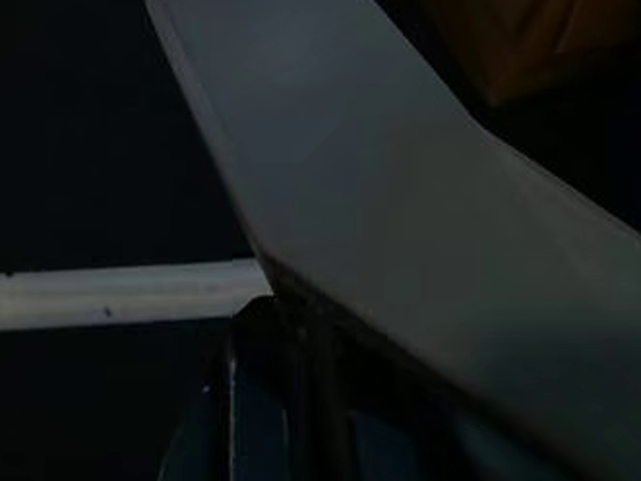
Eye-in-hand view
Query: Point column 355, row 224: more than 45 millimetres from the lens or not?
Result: Yes.
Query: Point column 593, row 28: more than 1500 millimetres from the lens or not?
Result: No.
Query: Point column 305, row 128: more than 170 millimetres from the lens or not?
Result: No.
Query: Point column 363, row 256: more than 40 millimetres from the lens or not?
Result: Yes.
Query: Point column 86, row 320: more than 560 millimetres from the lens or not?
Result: Yes.
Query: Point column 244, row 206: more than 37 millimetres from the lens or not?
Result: Yes.
